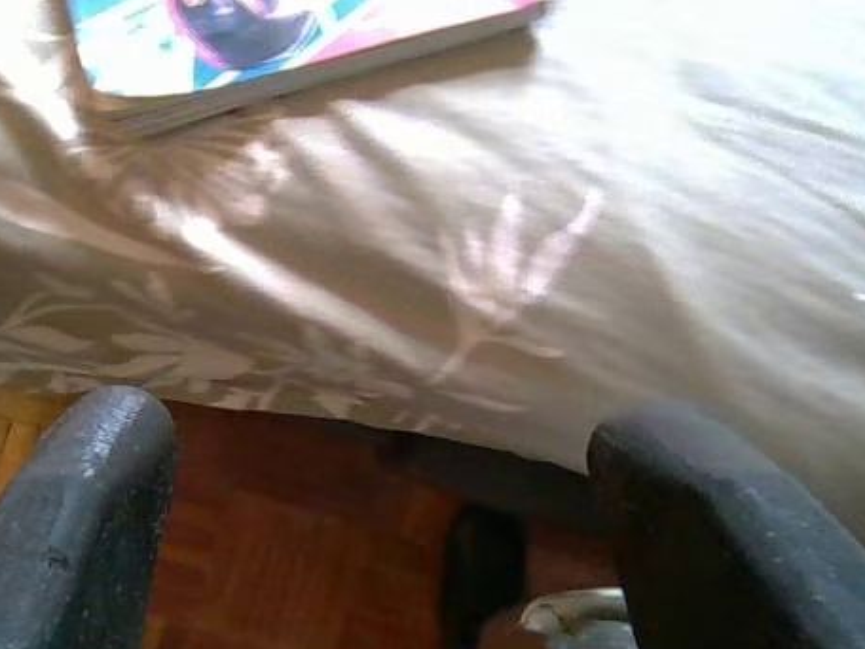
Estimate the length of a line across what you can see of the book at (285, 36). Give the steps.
Actual size ~ 13.0 cm
Edge pixels: (76, 36), (484, 36)
Size in the image = 484 - 76 = 408 px
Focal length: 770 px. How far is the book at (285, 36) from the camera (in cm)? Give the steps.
Depth = focal length * actual size / size in the image = 770 * 13.0 / 408 = 24.5 cm
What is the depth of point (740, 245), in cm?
24.2
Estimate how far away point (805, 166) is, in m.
0.24
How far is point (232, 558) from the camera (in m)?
0.71
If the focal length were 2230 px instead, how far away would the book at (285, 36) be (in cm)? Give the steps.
Depth = focal length * actual size / size in the image = 2230 * 13.0 / 408 = 71.1 cm
